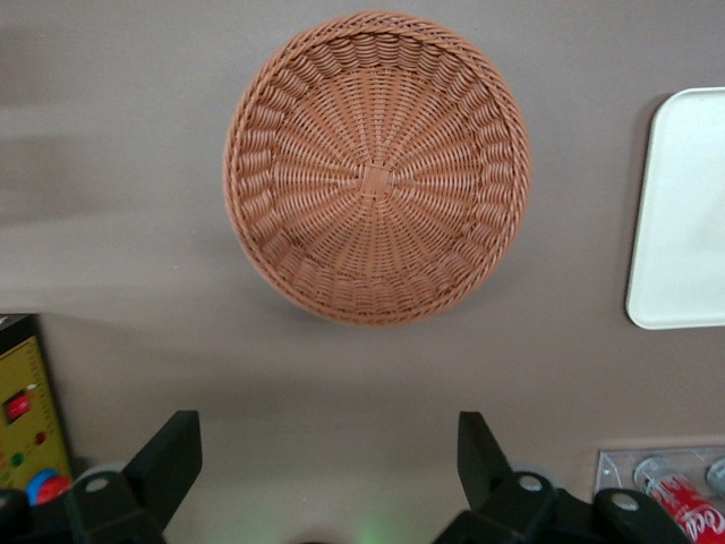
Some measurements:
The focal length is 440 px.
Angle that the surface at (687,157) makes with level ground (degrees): 1 deg
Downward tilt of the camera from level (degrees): 73 deg
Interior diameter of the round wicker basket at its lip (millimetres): 273 mm
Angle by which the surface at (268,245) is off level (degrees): 65 deg
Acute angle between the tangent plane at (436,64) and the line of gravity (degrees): 27 deg
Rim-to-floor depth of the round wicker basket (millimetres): 47 mm
